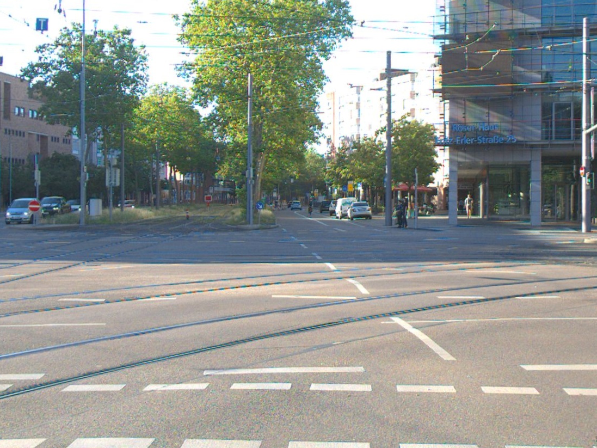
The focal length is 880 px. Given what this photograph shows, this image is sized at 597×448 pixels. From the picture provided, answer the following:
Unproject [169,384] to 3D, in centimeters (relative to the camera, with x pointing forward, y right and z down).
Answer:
(772, -111, 132)

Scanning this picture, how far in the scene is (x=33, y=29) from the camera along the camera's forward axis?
2156cm

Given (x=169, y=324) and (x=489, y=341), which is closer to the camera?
(x=489, y=341)

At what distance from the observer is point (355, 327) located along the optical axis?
11148 millimetres

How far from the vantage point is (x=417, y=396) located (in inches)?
278

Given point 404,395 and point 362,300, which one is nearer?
point 404,395

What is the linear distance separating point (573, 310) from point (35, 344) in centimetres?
736

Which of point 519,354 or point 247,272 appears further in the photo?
point 247,272

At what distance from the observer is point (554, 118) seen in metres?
53.4

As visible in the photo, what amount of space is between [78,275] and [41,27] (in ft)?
20.8

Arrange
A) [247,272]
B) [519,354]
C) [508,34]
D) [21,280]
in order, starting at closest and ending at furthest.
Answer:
1. [519,354]
2. [21,280]
3. [247,272]
4. [508,34]

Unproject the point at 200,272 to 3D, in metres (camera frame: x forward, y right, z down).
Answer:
(19.89, -2.19, 1.04)

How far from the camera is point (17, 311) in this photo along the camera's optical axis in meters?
13.0

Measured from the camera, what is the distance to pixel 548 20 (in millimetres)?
51984

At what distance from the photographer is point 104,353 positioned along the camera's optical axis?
9392 mm

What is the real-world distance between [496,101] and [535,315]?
145 feet

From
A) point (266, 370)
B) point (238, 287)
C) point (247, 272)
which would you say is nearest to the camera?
point (266, 370)

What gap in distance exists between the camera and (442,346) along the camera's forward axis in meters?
9.53

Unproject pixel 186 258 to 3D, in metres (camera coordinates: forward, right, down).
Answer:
(25.40, -3.19, 0.95)

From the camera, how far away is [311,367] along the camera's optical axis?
845 centimetres

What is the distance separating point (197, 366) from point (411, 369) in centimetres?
209

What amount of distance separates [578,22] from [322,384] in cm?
4845

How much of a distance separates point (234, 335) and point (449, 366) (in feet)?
10.3
